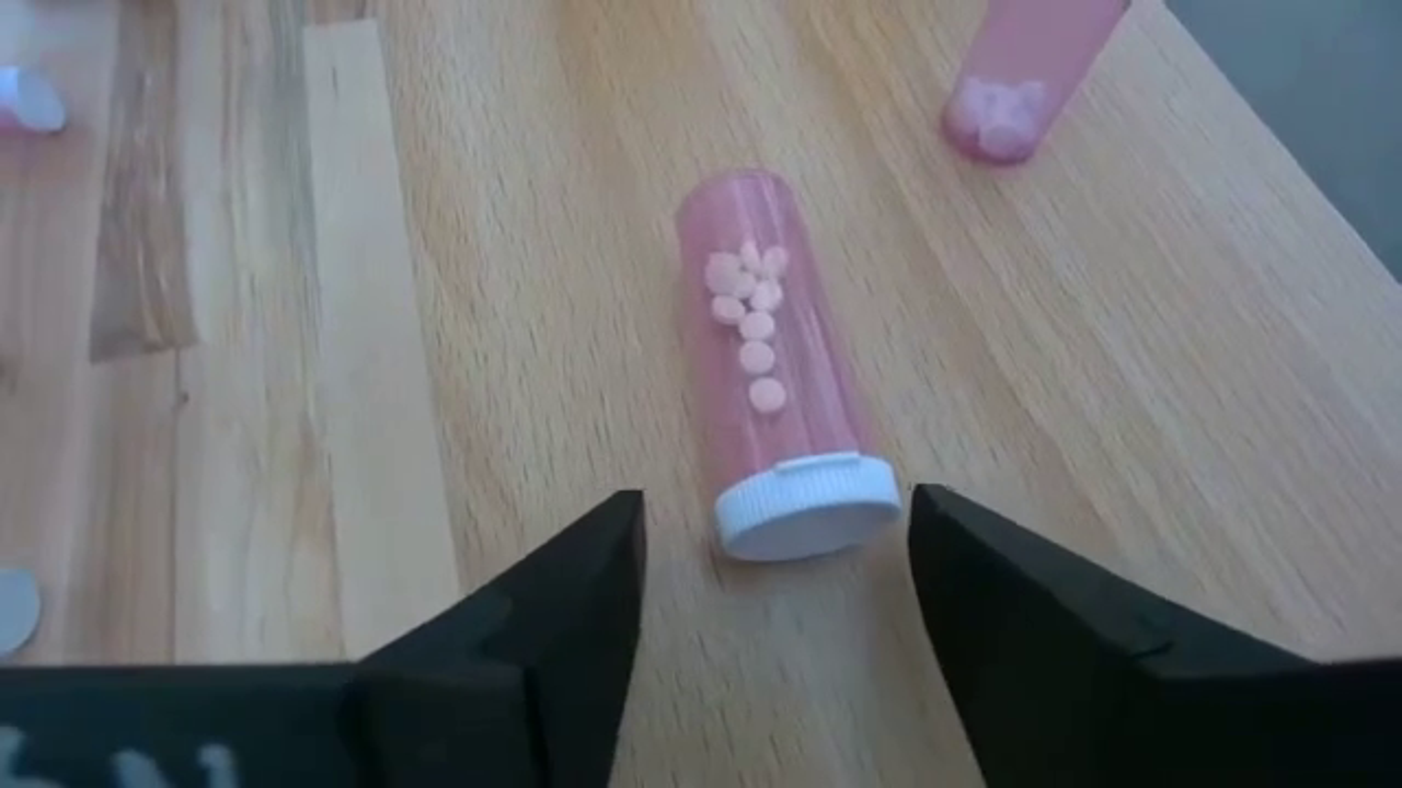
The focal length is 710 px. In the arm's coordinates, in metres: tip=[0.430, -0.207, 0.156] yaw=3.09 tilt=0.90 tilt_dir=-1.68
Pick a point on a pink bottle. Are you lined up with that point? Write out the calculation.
Pink bottle: pixel (844, 504)
Going straight down, the gripper lands at: (778, 518)
Error right in the image ≈ 0.007 m
Error up in the image ≈ -0.003 m
Image right, in the arm's axes = (cos(yaw), sin(yaw)) = (cos(3.09), sin(3.09)) = (-0.999, 0.052)
Image up, in the arm's axes = (-sin(yaw), cos(yaw)) = (-0.052, -0.999)
Move = error right × image right + error up × image up = 0.007 × (-0.999, 0.052) + (-0.003) × (-0.052, -0.999) = (-0.007, 0.003) m
New position = tip + move = (0.430, -0.207) + (-0.007, 0.003) = (0.423, -0.204) m
Length of the move = √((-0.007)² + 0.003²) = 0.008 m
Lined up (within 0.02 m)? 0.008 < 0.02, so yes
